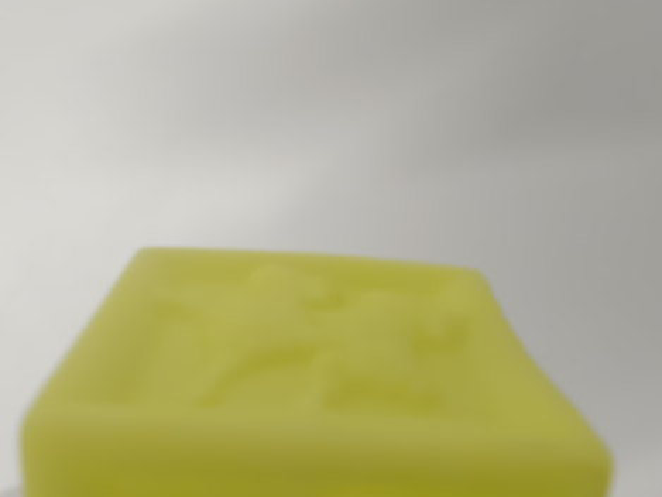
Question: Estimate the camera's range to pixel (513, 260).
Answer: Roughly 27.1 centimetres.

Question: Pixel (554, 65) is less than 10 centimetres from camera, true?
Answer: Nope.

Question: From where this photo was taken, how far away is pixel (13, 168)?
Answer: Roughly 25.7 centimetres.

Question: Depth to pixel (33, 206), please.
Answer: Roughly 26.1 centimetres.

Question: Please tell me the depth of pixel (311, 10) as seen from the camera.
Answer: Roughly 24.4 centimetres.

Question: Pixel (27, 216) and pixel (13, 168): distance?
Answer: Roughly 1.8 centimetres.

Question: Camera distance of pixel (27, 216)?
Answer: Roughly 26.2 centimetres.

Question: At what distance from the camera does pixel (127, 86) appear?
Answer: Roughly 25.0 centimetres.

